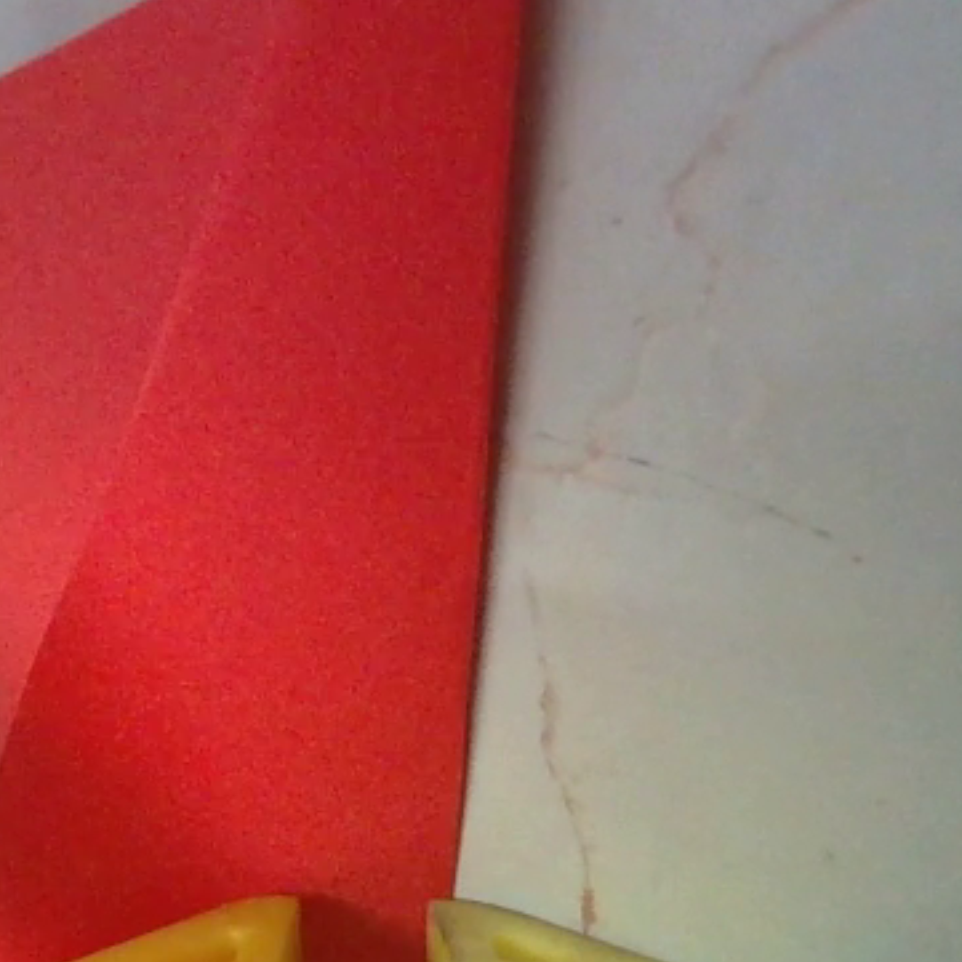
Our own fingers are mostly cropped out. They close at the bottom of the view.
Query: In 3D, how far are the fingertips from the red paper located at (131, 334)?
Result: approximately 5.8 centimetres
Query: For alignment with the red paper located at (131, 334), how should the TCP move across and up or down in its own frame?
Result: 2.0 centimetres left, 5.1 centimetres up
